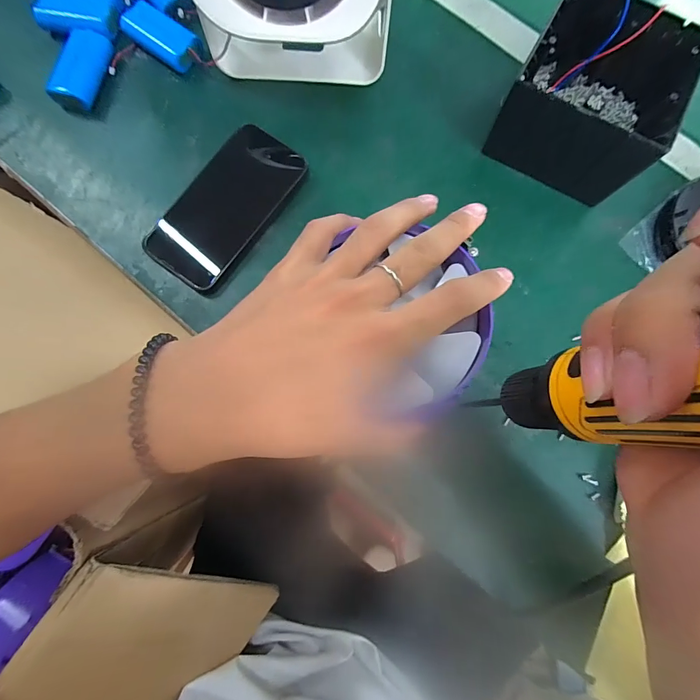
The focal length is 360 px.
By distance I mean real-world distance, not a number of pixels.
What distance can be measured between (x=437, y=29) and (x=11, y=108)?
15.74 inches

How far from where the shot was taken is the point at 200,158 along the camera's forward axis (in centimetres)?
32.8

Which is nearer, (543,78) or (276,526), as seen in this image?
(543,78)

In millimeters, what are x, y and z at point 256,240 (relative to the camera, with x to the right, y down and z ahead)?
(-79, -92, 303)

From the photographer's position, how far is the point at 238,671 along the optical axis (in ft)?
1.017

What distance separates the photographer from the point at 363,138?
335 millimetres

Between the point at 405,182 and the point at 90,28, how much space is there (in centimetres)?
31.5

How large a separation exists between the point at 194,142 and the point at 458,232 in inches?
10.67

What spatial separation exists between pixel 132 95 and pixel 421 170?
27.5 cm

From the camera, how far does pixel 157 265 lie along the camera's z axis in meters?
0.300

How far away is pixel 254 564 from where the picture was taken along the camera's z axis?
1.891 ft

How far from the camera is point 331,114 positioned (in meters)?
0.334

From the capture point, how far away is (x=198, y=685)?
0.952 feet

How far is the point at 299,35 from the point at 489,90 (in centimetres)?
17.6

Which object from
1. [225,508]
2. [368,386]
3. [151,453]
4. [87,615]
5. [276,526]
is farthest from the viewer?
[276,526]

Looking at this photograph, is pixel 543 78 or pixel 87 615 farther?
pixel 543 78

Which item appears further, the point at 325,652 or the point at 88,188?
the point at 325,652

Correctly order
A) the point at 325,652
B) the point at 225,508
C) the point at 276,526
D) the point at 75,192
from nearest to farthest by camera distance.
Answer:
the point at 75,192 < the point at 325,652 < the point at 225,508 < the point at 276,526

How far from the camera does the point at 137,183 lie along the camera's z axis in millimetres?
316

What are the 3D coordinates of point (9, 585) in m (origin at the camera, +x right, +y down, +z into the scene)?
(-0.348, 0.241, 0.367)

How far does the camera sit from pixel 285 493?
63.8cm

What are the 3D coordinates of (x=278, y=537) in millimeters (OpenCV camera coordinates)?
(-123, 321, 614)

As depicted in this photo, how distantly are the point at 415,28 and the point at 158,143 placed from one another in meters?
0.264
